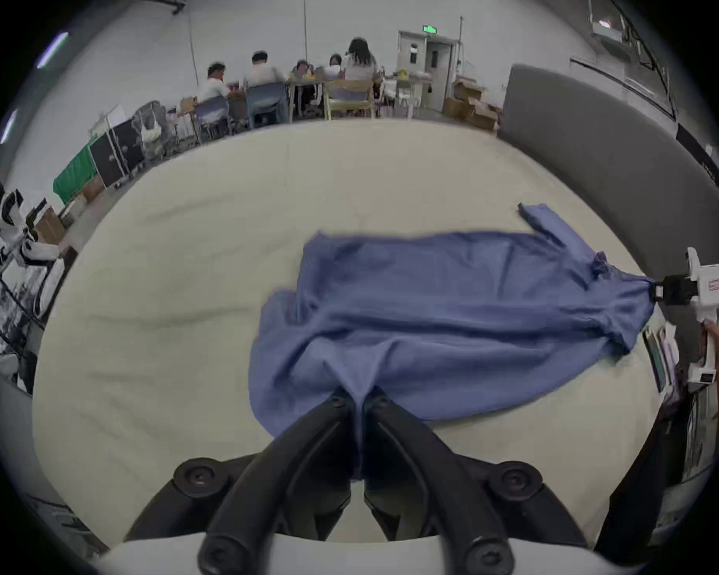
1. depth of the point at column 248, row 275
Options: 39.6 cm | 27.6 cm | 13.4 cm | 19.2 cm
27.6 cm
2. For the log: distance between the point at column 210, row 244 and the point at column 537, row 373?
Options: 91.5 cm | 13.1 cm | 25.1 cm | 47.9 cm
47.9 cm
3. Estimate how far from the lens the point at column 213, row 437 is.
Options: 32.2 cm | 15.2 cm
15.2 cm
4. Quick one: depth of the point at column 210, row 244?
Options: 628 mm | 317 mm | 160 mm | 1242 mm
317 mm
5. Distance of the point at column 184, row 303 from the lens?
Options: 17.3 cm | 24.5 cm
24.5 cm
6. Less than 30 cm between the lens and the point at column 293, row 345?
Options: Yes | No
Yes
